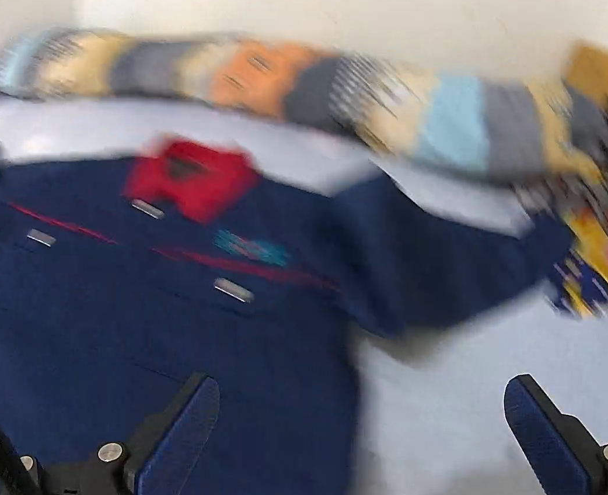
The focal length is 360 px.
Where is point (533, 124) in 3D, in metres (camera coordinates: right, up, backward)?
(0.407, 0.235, -0.530)

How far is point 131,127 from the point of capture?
2.123 feet

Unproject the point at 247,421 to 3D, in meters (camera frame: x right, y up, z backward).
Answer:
(-0.048, -0.134, -0.256)

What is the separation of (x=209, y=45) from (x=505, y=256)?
75.5cm

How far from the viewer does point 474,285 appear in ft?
1.304

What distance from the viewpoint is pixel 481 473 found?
23.1 cm

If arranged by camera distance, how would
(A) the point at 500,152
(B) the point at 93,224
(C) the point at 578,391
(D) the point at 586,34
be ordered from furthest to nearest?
(D) the point at 586,34, (A) the point at 500,152, (B) the point at 93,224, (C) the point at 578,391

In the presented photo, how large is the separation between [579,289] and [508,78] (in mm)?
971

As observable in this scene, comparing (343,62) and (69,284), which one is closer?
(69,284)

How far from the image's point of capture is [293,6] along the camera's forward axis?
1.033 meters

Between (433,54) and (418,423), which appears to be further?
(433,54)

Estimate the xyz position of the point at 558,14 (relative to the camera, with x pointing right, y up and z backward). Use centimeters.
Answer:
(80.7, 82.5, -79.3)

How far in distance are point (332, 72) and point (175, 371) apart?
0.590 meters

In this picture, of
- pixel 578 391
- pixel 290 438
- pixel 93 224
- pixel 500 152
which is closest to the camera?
pixel 290 438

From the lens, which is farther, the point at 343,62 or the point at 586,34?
the point at 586,34

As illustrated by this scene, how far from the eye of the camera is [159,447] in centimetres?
7.2

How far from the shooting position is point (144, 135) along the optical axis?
2.038ft

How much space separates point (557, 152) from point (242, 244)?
55.0 centimetres

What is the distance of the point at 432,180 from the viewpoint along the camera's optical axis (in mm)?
597

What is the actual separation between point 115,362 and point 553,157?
705 millimetres

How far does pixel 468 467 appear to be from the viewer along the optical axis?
23.5 centimetres

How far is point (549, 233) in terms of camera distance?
1.513 feet

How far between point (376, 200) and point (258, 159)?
27.4cm
